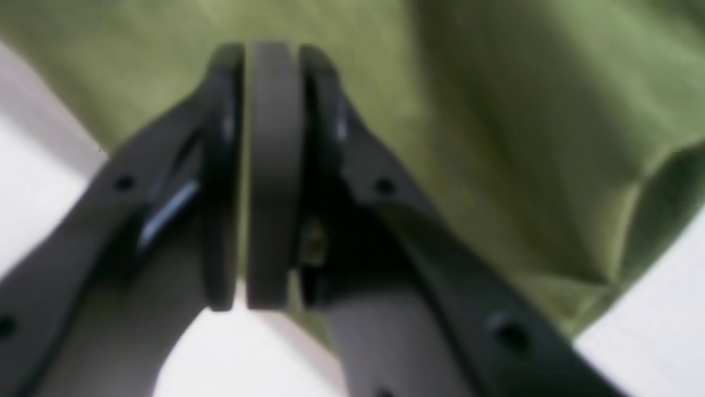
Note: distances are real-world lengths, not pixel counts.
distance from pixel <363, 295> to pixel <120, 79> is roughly 11 cm
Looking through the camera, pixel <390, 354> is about 8 cm away.
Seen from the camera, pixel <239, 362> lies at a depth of 17 cm.
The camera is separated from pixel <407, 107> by 18 cm.
